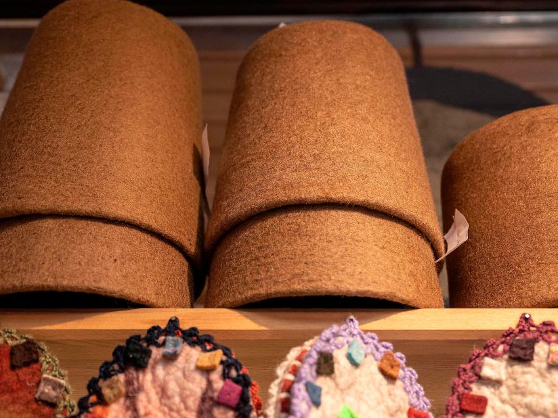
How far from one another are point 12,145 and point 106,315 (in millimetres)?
217

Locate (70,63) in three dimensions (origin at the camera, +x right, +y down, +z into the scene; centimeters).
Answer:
(-25, -17, 74)

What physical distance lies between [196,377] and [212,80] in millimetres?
776

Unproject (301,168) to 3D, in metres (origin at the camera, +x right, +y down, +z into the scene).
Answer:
(0.02, -0.04, 0.62)

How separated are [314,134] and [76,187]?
25 centimetres

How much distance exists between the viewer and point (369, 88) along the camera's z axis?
0.71 metres

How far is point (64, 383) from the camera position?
578 mm

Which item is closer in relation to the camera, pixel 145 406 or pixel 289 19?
pixel 145 406

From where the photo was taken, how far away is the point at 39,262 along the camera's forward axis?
60 centimetres

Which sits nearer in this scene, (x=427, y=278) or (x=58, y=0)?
(x=427, y=278)

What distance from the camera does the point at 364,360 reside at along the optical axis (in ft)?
1.76

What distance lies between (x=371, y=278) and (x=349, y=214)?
0.07 m

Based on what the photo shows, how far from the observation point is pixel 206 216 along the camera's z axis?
0.84 m

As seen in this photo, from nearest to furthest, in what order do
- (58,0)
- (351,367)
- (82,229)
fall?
(351,367)
(82,229)
(58,0)

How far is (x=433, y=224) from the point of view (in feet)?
2.14

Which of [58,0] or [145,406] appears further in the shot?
[58,0]

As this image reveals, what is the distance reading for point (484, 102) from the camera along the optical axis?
1.17m

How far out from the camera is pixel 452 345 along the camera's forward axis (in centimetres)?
62

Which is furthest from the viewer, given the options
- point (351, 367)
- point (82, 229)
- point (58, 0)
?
point (58, 0)

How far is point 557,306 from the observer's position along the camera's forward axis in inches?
25.1

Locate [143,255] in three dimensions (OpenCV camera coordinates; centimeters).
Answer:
(-14, 5, 64)

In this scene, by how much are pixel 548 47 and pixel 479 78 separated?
15 centimetres

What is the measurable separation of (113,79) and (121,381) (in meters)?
0.36
